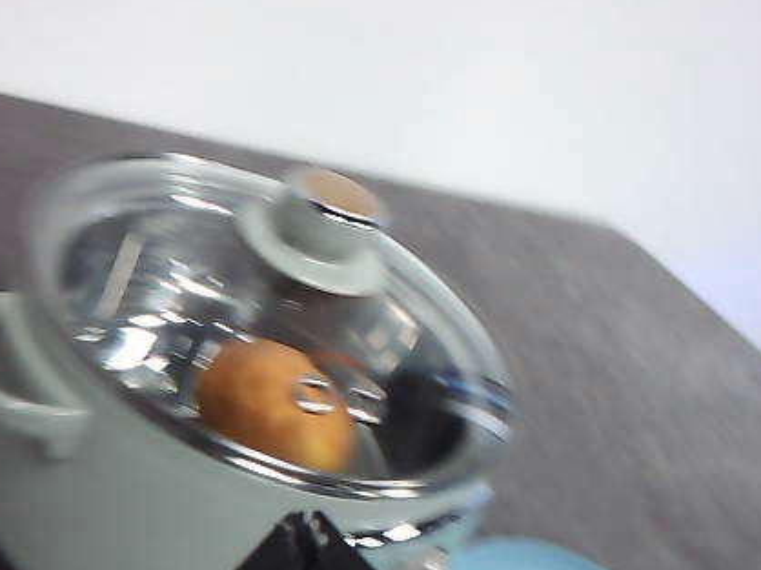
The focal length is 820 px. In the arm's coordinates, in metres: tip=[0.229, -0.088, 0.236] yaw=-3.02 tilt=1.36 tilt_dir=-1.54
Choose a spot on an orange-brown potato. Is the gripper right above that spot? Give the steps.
Orange-brown potato: pixel (275, 407)
Where the gripper would land: below the picture
Gap right in the picture ≈ 0.034 m
Gap up in the picture ≈ 0.207 m
Picture right, in the arm's axes = (cos(yaw), sin(yaw)) = (cos(-3.02), sin(-3.02)) = (-0.993, -0.121)
Picture up, in the arm's axes = (-sin(yaw), cos(yaw)) = (0.121, -0.993)
Move = gap right × picture right + gap up × picture up = 0.034 × (-0.993, -0.121) + 0.207 × (0.121, -0.993) = (-0.009, -0.210) m
Target = tip + move = (0.229, -0.088) + (-0.009, -0.210) = (0.220, -0.298) m
Distance to move = √((-0.009)² + (-0.210)²) = 0.210 m
Lined up (within 0.02 m)? 0.210 ≥ 0.02, so no
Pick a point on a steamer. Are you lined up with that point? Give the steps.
Steamer: pixel (164, 483)
Where the gripper would land: below the picture
Gap right in the picture ≈ -0.009 m
Gap up in the picture ≈ 0.127 m
Picture right, in the arm's axes = (cos(yaw), sin(yaw)) = (cos(-3.02), sin(-3.02)) = (-0.993, -0.121)
Picture up, in the arm's axes = (-sin(yaw), cos(yaw)) = (0.121, -0.993)
Move = gap right × picture right + gap up × picture up = -0.009 × (-0.993, -0.121) + 0.127 × (0.121, -0.993) = (0.024, -0.125) m
Target = tip + move = (0.229, -0.088) + (0.024, -0.125) = (0.253, -0.213) m
Distance to move = √(0.024² + (-0.125)²) = 0.127 m
Lined up (within 0.02 m)? 0.127 ≥ 0.02, so no
